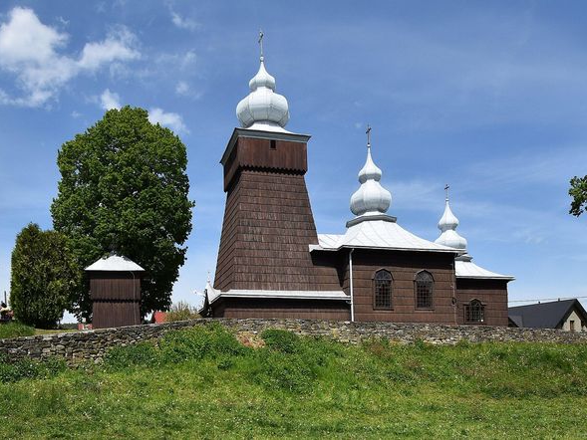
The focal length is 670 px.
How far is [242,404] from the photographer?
17.6 meters

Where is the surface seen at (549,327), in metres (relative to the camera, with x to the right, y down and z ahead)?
(17.21, 7.20, 44.88)

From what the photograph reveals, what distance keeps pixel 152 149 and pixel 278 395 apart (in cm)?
1984

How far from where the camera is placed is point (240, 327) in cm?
2403

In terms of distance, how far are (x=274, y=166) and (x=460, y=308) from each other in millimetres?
12527

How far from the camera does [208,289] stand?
30396 mm

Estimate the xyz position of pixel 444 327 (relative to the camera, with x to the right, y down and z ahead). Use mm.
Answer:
(6187, 4376, 27296)

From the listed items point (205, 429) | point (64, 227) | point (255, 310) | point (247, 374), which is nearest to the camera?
point (205, 429)

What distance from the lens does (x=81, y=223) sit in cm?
3434

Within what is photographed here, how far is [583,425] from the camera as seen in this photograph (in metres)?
16.8

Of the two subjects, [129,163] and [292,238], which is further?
[129,163]

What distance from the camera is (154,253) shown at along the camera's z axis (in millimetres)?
34632

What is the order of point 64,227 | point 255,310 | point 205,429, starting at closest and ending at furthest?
point 205,429 → point 255,310 → point 64,227

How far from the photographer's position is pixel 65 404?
50.7 feet

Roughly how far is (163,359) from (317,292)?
384 inches

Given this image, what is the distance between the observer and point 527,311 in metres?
49.8

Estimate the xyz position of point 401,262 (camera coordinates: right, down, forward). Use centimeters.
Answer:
(483, 190, 2998)

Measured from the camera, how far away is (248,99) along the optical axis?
32.1 meters

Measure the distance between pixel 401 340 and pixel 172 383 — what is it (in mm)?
10539

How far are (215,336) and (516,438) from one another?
36.1 feet

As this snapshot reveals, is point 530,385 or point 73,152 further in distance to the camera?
point 73,152

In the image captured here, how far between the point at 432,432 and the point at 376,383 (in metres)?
5.78

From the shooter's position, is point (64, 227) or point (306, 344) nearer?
point (306, 344)
